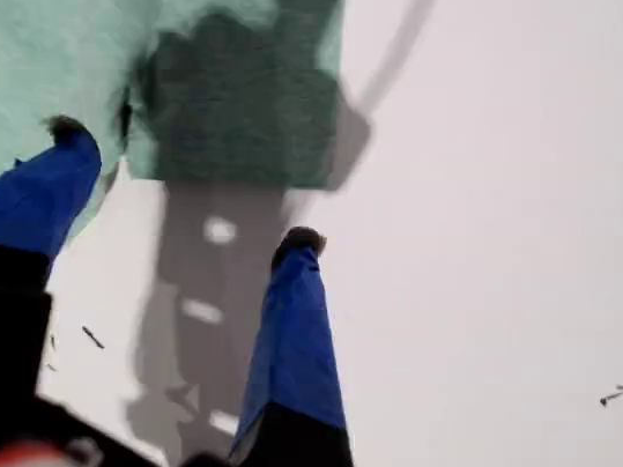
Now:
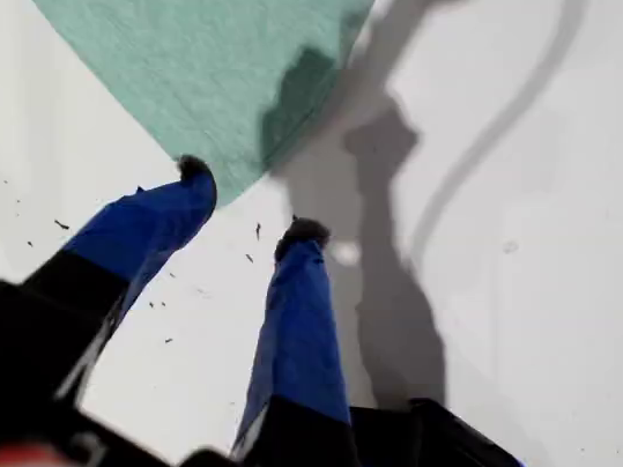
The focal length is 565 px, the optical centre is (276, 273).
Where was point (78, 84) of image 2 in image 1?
out of view
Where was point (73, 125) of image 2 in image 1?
out of view
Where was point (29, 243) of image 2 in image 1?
out of view
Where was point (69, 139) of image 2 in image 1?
out of view
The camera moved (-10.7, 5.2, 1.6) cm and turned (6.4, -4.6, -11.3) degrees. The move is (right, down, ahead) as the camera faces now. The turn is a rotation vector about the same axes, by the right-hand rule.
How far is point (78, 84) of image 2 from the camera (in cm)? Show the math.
Match in image 1: out of view, so can't triangulate
Depth ≈ 27.7 cm
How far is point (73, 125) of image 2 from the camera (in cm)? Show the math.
Match in image 1: out of view, so can't triangulate
Depth ≈ 28.6 cm
